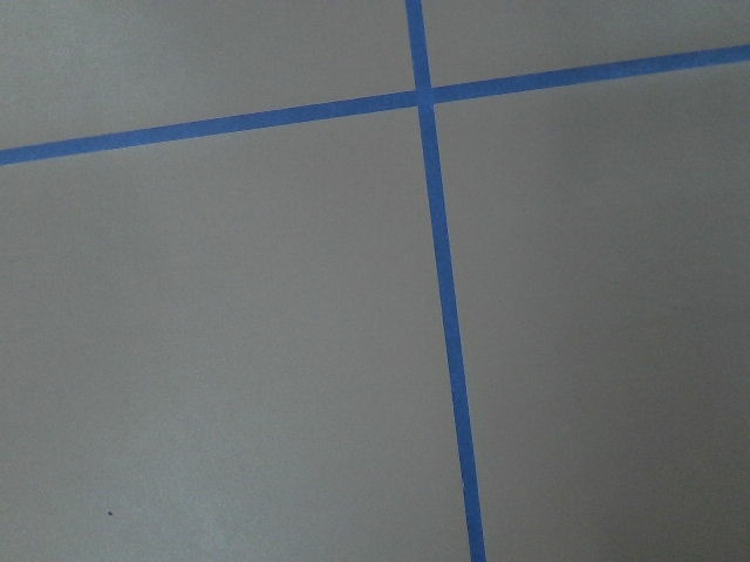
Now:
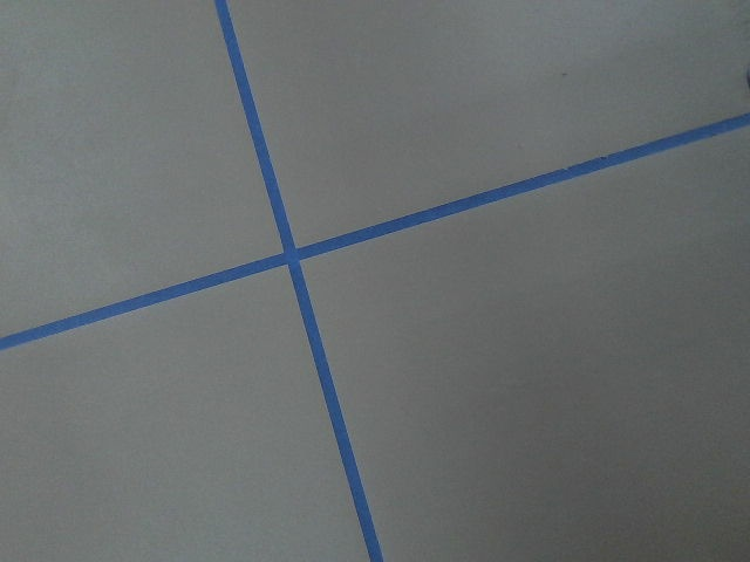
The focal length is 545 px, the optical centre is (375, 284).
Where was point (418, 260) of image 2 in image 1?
[589, 128]
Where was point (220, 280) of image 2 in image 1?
[328, 113]
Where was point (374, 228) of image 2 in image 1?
[539, 77]
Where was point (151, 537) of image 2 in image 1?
[205, 411]
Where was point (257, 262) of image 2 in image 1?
[378, 98]
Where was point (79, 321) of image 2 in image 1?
[141, 138]
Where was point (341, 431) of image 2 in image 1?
[451, 326]
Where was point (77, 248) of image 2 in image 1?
[147, 42]
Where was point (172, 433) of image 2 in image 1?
[244, 295]
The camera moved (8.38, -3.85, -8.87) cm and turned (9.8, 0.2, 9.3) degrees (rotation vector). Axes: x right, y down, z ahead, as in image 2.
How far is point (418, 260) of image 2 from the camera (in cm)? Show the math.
Same point in image 1: (589, 128)
Lens distortion: small
Corrected for the turn = (589, 128) rotated by (-9.8, -0.2, -9.3) degrees = (559, 194)
Shift in x = 559 - 418 = 141 px
Pixels from centre = 559 - 375 = 184 px
Depth = (focal length × move right - pixels from centre × move ahead) / shift = (545 × 8.38 - 184 × (-8.87)) / 141 = (4567.1 - (-1632.08)) / 141 = 6199.18 / 141 = 44.0 cm
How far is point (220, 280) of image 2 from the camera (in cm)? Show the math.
Same point in image 1: (328, 113)
Lens distortion: small
Corrected for the turn = (328, 113) rotated by (-9.8, -0.2, -9.3) degrees = (309, 220)
Shift in x = 309 - 220 = 89 px
Pixels from centre = 309 - 375 = -66 px
Depth = (focal length × move right - pixels from centre × move ahead) / shift = (545 × 8.38 - (-66) × (-8.87)) / 89 = (4567.1 - 585.42) / 89 = 3981.68 / 89 = 44.7 cm
